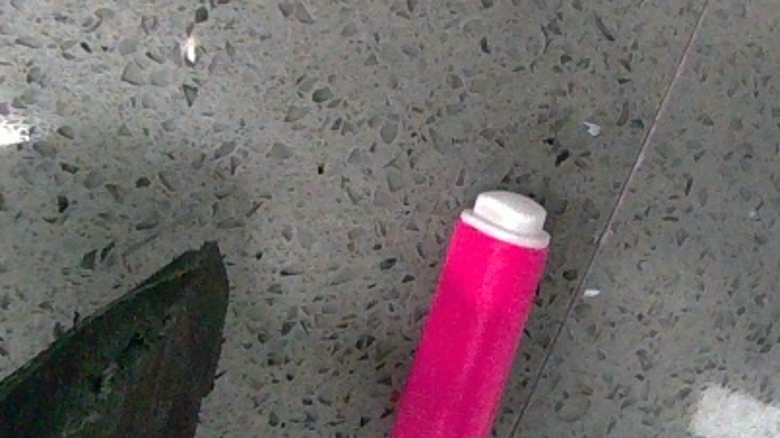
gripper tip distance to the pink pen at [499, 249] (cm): 2
